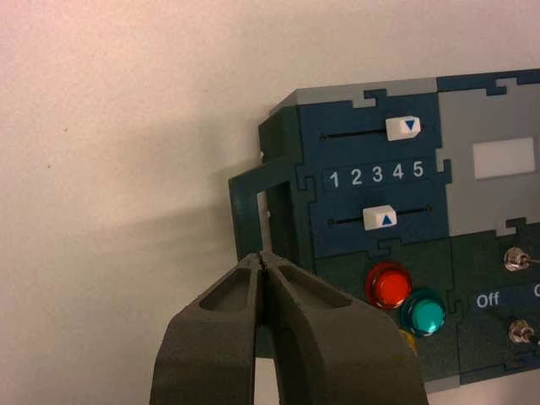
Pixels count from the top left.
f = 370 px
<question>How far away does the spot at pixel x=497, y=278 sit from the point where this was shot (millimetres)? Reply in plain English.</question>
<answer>That's 275 mm.</answer>
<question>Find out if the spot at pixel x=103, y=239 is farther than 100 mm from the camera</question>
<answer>Yes</answer>
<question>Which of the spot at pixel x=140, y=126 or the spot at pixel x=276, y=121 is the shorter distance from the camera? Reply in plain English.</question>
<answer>The spot at pixel x=276, y=121 is closer.</answer>
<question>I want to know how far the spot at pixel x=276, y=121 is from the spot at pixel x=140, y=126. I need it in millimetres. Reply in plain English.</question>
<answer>About 118 mm, straight-line.</answer>
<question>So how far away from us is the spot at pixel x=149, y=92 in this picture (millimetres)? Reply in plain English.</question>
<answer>About 292 mm from the camera.</answer>
